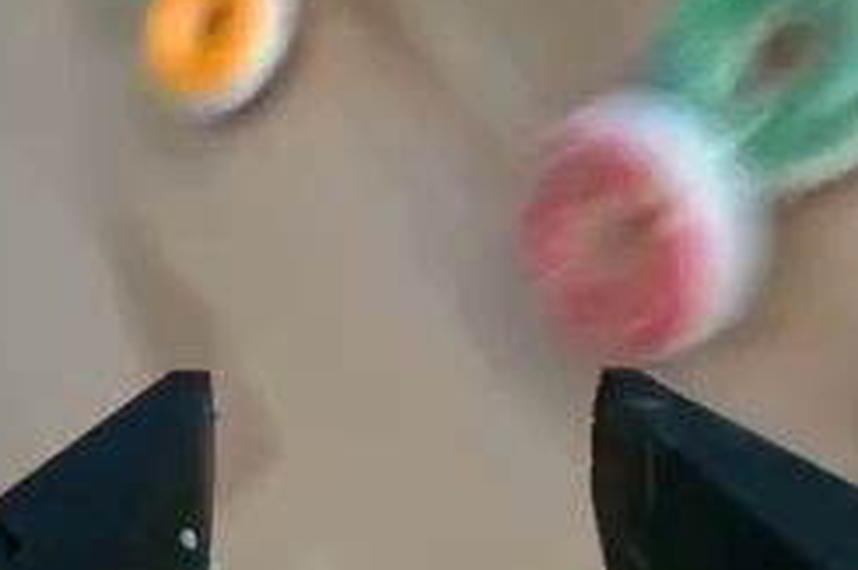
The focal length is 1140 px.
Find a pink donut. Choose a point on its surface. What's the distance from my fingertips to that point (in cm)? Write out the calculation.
Where the fingertips would meet: at (413, 415), depth ≈ 10.9 cm
Pink donut: at (639, 225), depth ≈ 20.7 cm
Forward = object depth − fingertip depth = 20.7 − 10.9 = 9.8 cm
Right of the fingertips ≈ 5.1 cm
Down from the fingertips ≈ -1.8 cm
Straight-line distance = √(forward² + right² + down²) = √(9.8² + 5.1² + (-1.8)²) = 11.2 cm
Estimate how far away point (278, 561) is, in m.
0.280
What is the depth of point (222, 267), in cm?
31.1
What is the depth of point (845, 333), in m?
0.206
